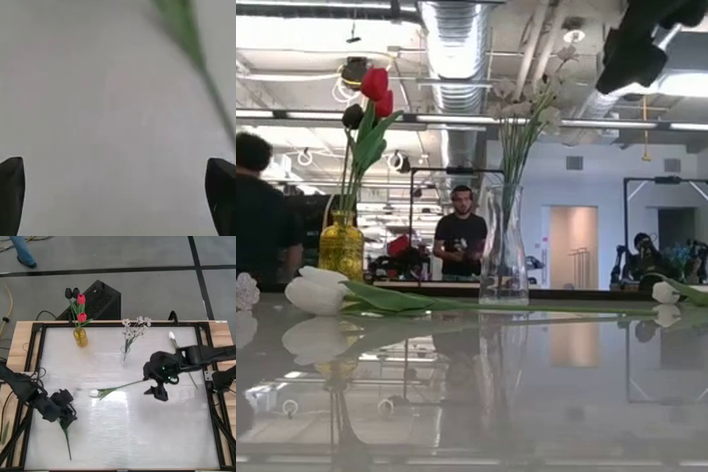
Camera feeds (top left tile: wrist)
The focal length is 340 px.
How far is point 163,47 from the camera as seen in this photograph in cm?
33.2

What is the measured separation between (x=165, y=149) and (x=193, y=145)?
0.081 ft

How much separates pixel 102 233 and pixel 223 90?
0.167m

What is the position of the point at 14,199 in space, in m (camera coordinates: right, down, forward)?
(-0.030, 0.023, 0.094)

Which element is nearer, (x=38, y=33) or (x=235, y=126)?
(x=235, y=126)

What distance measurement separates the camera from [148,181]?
0.302m

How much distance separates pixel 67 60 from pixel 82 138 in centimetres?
8.5

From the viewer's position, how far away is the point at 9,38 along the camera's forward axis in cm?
36.2

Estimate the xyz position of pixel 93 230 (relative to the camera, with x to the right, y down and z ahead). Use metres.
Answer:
(-0.022, 0.099, 0.297)

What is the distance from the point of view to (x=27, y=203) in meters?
0.312

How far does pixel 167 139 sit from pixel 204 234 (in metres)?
0.085

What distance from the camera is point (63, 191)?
310mm

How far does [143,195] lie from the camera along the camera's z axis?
11.80 inches

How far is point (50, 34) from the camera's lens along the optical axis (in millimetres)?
355

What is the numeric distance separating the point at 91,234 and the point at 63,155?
0.249ft

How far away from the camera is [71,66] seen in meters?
0.342

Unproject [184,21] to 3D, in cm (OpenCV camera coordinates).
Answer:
(6.1, -9.0, 32.1)

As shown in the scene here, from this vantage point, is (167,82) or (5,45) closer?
(167,82)

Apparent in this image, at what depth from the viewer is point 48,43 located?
35.3 centimetres

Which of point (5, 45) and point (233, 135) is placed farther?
point (5, 45)

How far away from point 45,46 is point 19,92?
2.22 inches
